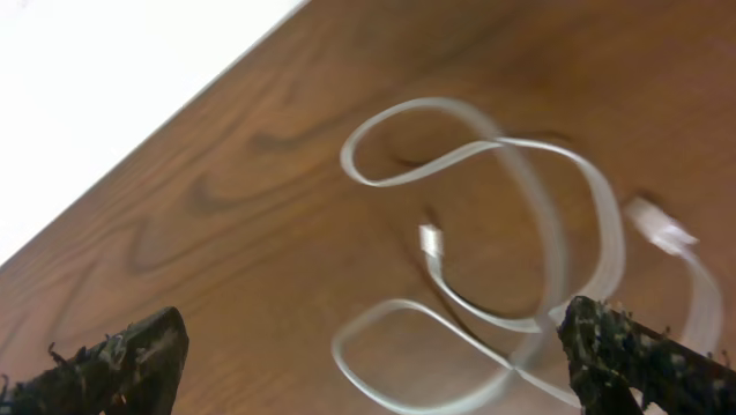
Operator: What is the depth value of the spot at (595, 57)? Use metres.
Robot: Approximately 0.221 m.
Operator: Along the viewing direction, how far away is the spot at (391, 93)? Use metres.
Robot: It's roughly 0.263 m from the lens.
Operator: Give the depth of the spot at (456, 241) relative to the camera. Use metres.
Robot: The depth is 0.244 m.
Operator: Length of the straight line joining the spot at (34, 65) and the spot at (456, 241)? Use metres.
Robot: I get 0.290 m.
Operator: Say the depth of the spot at (34, 65). Use metres.
Robot: It's 0.231 m away.
Operator: I want to know how far the spot at (570, 89) is from the camera. Use metres.
Robot: Its depth is about 0.225 m.
